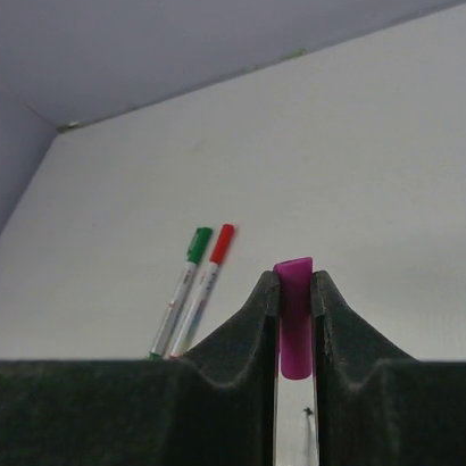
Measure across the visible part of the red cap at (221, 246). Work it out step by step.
True span ≈ 4.2 cm
Endpoints: (215, 263), (230, 224)
Span in pixels = sqrt((230 - 215)^2 + (263 - 224)^2) = 42 px
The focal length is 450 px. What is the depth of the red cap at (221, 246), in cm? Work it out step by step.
Depth = focal length * true span / span in pixels = 450 * 4.2 / 42 = 45.0 cm
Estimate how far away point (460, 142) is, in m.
0.373
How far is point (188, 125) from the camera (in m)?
0.597
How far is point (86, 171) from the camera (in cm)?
66.5
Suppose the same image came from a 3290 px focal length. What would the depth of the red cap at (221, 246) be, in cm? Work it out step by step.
Depth = focal length * true span / span in pixels = 3290 * 4.2 / 42 = 329.0 cm
